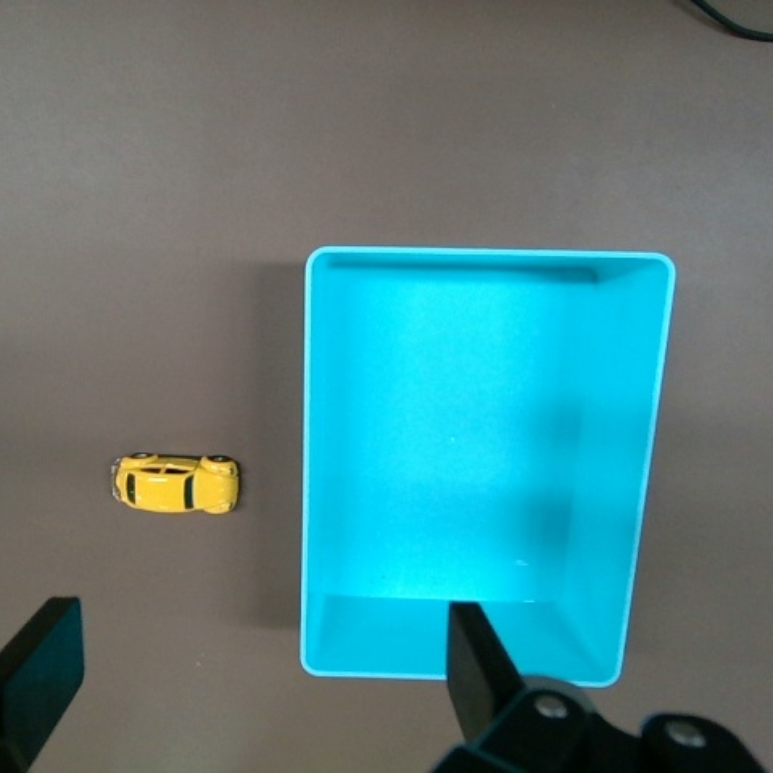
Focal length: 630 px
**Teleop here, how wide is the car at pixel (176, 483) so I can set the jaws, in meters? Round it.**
0.05 m.

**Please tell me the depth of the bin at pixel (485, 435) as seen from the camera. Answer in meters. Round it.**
0.53 m.

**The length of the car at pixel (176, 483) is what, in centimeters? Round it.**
11 cm.

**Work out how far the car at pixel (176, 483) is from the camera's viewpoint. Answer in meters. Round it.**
0.52 m.

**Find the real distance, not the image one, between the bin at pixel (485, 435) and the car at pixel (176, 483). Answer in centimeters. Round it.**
26 cm.

